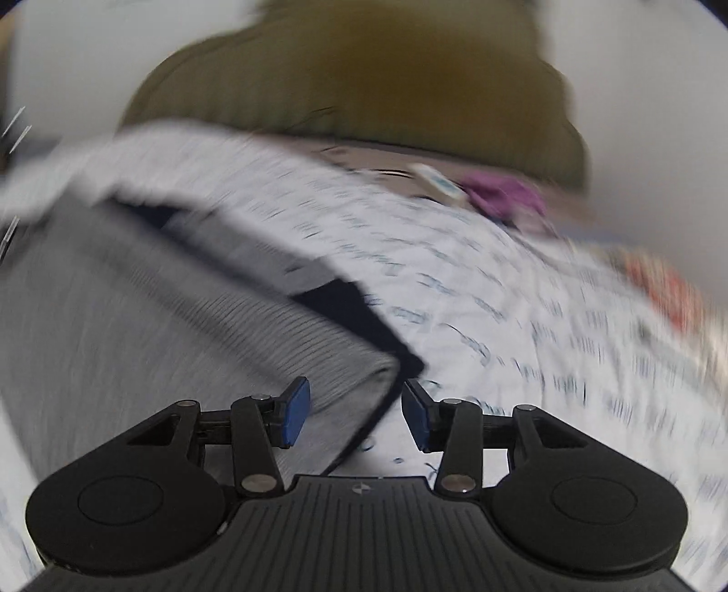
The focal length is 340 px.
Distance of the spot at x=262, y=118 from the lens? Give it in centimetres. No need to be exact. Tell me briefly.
Depth: 86 centimetres.

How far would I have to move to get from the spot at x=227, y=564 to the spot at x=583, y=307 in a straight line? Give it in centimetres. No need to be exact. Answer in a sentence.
I get 40 centimetres.

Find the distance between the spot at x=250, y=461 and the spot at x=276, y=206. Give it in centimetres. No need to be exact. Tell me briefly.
Straight line: 37 centimetres.

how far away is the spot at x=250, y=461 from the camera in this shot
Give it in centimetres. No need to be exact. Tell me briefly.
Approximately 6 centimetres.

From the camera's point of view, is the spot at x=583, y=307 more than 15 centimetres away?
Yes

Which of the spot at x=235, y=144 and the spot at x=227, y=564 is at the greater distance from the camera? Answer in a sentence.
The spot at x=235, y=144 is farther.

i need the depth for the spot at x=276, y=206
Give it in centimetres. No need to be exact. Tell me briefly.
Around 39 centimetres.

